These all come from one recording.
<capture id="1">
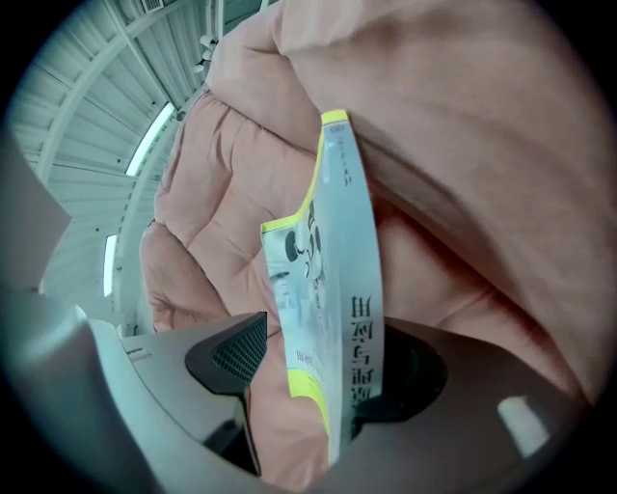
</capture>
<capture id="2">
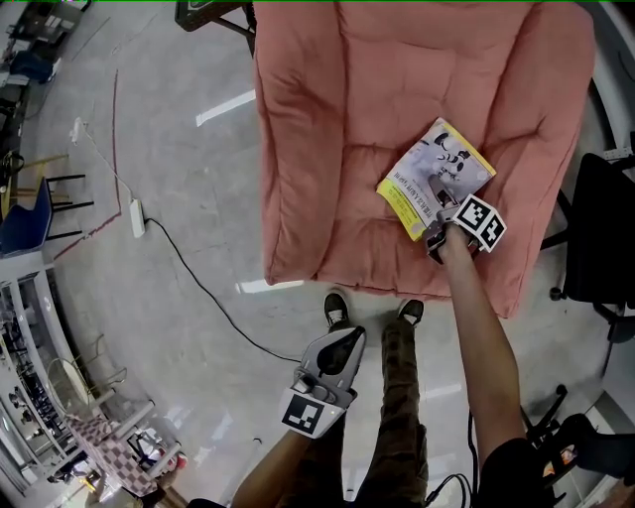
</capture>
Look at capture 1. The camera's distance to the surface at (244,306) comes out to 23.5 centimeters.
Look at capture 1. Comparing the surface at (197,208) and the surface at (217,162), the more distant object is the surface at (197,208).
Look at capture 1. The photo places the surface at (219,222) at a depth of 23.8 centimeters.
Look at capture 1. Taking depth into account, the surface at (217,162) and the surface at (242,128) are 7.8 centimeters apart.
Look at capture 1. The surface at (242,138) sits 18.5 centimeters from the camera.
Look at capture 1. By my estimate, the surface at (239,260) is 24.2 centimeters from the camera.
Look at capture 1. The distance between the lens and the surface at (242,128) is 18.0 centimeters.
